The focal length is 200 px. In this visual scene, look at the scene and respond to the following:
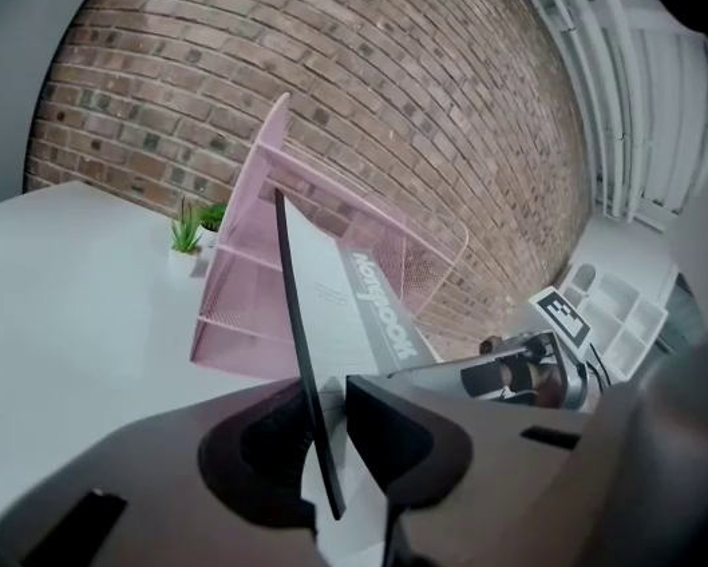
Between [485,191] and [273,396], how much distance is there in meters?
0.958

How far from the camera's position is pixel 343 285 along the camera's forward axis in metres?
0.147

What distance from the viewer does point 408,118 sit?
480 millimetres

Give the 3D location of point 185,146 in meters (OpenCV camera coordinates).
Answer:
(-0.389, -0.328, 0.320)

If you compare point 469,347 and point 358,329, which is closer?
point 358,329

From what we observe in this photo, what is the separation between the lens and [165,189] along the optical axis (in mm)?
346

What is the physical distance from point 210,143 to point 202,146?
0.069 ft

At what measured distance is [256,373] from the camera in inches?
8.94

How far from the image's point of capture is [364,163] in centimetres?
51.3

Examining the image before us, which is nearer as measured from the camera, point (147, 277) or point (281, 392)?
point (281, 392)

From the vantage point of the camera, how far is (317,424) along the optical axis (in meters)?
0.090

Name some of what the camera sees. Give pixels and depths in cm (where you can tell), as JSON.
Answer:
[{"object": "organizer", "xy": [242, 308]}, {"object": "notebook", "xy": [368, 298], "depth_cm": 15.5}]

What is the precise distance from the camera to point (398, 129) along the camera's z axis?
488mm

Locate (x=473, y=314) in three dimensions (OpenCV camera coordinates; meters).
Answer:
(0.743, 0.196, 1.184)

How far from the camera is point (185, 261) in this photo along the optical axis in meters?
0.259

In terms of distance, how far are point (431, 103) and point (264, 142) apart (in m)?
0.646

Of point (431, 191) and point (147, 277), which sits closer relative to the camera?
point (147, 277)

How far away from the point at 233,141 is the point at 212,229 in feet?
0.732
